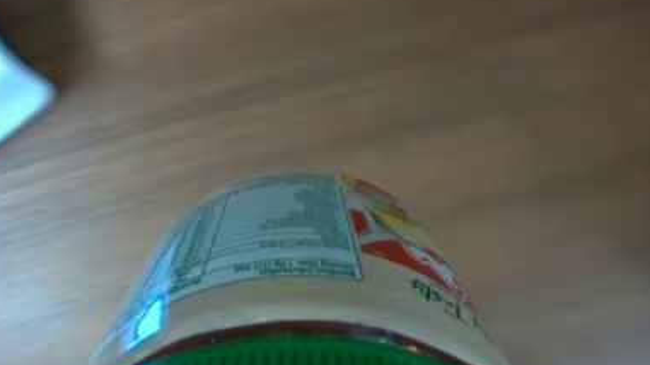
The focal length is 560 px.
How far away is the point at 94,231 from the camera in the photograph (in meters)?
0.35

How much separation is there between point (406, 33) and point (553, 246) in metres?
0.16

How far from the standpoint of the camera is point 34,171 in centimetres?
35.5

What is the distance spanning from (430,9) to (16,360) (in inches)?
13.87

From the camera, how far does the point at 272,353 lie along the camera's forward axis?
64 millimetres

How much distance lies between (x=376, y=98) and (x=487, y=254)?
0.12 metres

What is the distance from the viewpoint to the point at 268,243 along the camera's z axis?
0.08 meters

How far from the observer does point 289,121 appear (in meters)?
0.36

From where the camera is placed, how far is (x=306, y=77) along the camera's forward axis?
35.9cm

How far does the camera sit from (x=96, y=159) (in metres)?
0.35

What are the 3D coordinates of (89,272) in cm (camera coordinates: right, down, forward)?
(-15.3, 5.8, 35.0)

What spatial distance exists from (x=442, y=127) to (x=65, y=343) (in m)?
0.28

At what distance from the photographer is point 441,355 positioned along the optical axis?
0.229 feet

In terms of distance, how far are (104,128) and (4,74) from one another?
6.9 centimetres

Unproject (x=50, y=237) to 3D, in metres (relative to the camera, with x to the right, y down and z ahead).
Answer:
(-0.180, 0.036, 0.352)

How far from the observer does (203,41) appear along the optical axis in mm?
361

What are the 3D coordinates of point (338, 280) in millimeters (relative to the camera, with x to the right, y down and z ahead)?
(2, 14, 76)

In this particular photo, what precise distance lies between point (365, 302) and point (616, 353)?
0.34 meters
